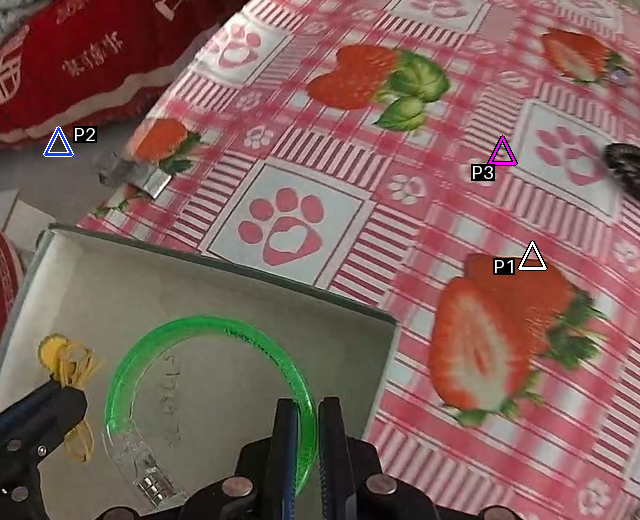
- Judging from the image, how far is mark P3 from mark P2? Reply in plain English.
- My estimate is 1456 mm.
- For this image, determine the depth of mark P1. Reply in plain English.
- Close to 173 mm.
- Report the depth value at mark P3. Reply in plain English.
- I'd say 199 mm.
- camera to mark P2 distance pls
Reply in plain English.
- It's roughly 1130 mm from the lens.
